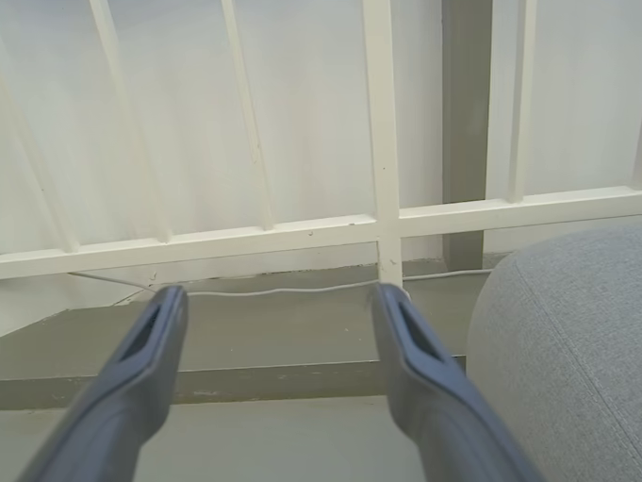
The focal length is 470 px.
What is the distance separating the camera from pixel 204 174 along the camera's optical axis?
3.408 feet

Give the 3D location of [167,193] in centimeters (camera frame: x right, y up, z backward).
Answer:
(-36.2, 11.1, -105.7)

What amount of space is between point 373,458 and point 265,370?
0.219 metres

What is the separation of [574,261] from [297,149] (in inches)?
25.94

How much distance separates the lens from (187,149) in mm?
1014

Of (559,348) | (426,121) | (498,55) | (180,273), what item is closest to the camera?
(559,348)

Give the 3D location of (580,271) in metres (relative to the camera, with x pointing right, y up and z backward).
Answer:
(0.234, -0.028, -0.448)

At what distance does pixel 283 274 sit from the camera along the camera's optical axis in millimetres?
1064

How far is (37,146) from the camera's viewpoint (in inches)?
29.93

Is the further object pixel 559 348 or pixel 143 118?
pixel 143 118

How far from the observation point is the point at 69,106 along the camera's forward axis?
95.7cm

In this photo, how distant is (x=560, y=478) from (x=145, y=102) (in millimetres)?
958

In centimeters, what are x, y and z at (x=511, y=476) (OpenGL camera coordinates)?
(2.6, -3.3, -6.6)

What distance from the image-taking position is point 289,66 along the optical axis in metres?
0.943

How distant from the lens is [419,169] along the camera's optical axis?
1050 mm

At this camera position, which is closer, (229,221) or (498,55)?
(498,55)

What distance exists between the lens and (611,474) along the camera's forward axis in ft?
0.987

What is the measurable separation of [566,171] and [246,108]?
2.322 feet

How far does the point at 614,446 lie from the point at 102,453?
34.2cm

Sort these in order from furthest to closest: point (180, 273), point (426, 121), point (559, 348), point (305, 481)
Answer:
1. point (180, 273)
2. point (426, 121)
3. point (305, 481)
4. point (559, 348)

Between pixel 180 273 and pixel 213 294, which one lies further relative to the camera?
pixel 180 273

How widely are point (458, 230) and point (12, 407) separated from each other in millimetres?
901

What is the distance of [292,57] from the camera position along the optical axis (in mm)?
937
